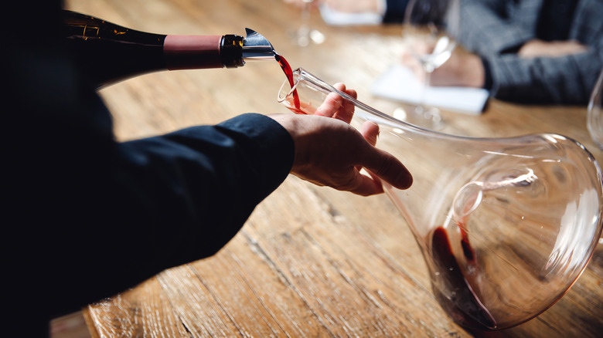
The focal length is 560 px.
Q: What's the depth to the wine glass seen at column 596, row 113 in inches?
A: 32.0 in
